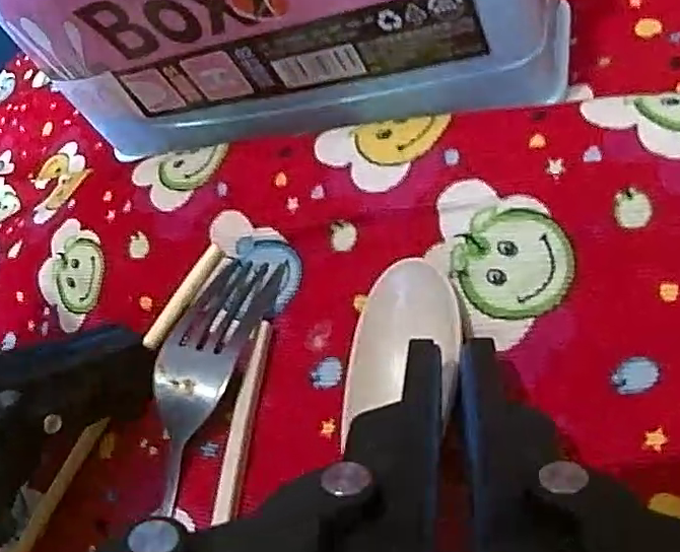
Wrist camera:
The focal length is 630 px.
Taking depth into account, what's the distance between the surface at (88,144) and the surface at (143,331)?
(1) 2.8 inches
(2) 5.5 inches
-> (2) 5.5 inches
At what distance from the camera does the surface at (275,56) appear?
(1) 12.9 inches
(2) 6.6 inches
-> (2) 6.6 inches
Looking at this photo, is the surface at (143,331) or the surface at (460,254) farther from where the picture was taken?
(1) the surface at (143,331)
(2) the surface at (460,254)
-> (1) the surface at (143,331)
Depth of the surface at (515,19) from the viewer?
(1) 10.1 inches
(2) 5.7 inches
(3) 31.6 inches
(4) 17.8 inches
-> (2) 5.7 inches
